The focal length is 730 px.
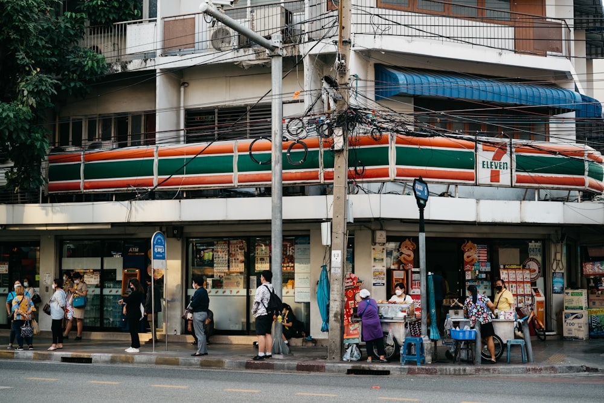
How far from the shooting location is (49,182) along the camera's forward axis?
71.1 feet

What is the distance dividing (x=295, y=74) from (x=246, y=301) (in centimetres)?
655

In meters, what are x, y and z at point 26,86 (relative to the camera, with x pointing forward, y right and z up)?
(19.84, -7.53, 3.13)

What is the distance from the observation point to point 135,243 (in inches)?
867

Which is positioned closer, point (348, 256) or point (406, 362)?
point (406, 362)

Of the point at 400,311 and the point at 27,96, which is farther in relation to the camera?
the point at 27,96

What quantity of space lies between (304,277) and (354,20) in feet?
23.2

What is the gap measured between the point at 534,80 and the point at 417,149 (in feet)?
18.3

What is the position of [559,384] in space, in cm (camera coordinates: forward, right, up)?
(1276, 452, -321)

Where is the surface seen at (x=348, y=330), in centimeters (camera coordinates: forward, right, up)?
(1711, 110, -303)

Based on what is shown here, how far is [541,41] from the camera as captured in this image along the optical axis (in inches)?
832

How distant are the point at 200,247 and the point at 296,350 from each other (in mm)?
4653

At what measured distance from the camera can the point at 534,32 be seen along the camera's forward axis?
21188 mm

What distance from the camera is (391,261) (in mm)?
19641

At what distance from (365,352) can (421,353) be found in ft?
7.01

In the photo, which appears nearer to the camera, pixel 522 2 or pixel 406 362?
pixel 406 362

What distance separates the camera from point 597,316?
858 inches

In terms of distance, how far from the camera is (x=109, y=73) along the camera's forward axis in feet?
71.5

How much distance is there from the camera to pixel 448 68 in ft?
66.9

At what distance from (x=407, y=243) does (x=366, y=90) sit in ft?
14.0

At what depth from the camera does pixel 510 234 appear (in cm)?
2083
